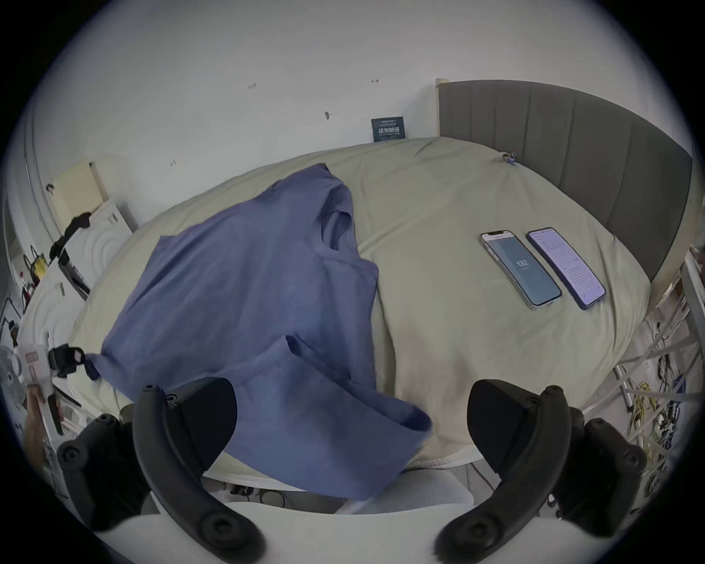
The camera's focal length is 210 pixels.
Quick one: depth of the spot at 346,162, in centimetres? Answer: 62.3 cm
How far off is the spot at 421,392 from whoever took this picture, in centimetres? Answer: 15.9 cm
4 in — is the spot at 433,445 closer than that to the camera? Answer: no
